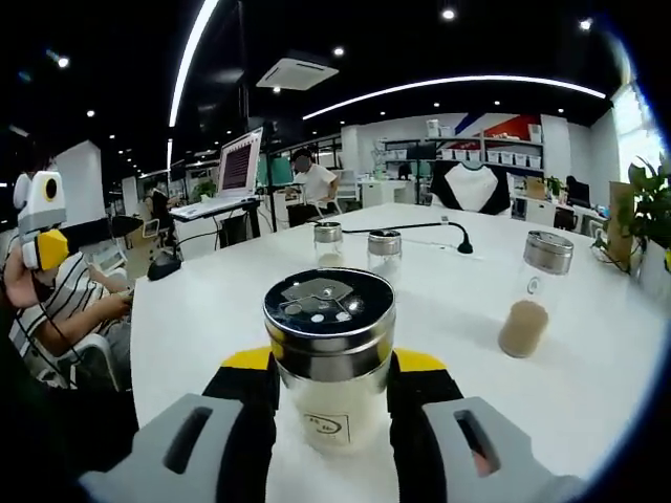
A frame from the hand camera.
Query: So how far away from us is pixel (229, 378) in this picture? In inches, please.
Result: 2.6 in.
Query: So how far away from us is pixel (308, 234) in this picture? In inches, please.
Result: 25.3 in.
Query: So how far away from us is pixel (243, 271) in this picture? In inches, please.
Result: 16.3 in.
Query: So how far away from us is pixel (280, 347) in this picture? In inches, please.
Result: 2.9 in.
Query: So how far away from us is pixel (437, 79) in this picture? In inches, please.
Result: 92.6 in.
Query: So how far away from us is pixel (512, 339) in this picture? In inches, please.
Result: 6.1 in.
